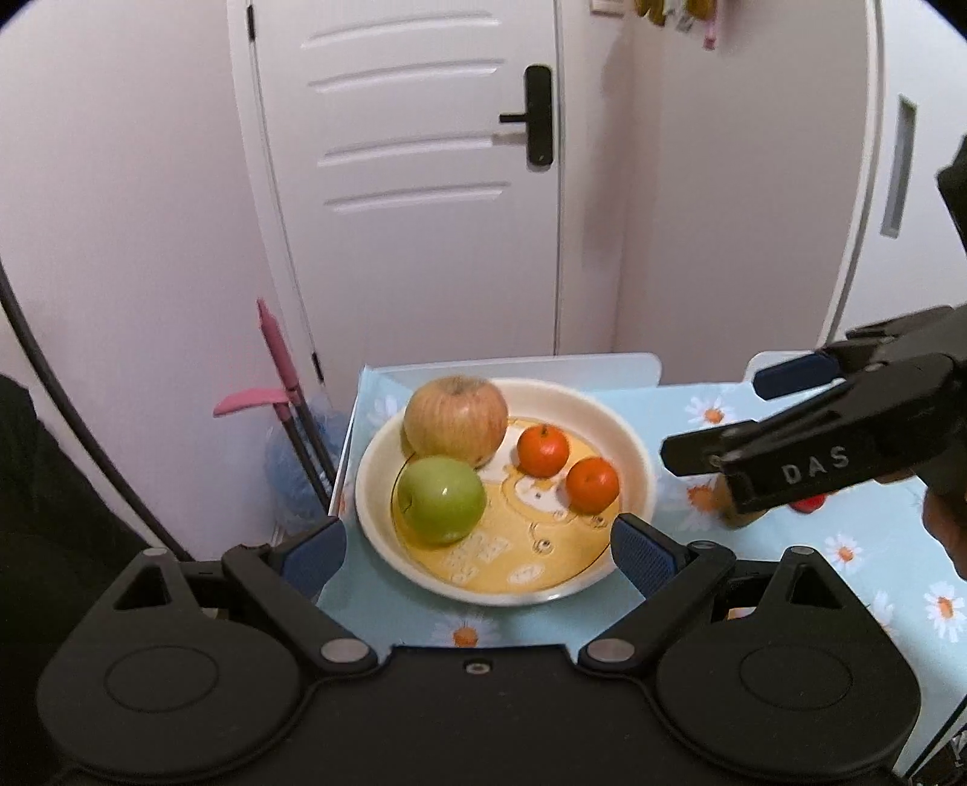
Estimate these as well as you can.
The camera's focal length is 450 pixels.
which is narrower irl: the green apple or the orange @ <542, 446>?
the orange
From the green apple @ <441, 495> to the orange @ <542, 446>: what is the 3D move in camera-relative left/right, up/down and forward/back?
right: 6.7 centimeters, up: 2.6 centimeters, forward: 5.5 centimeters
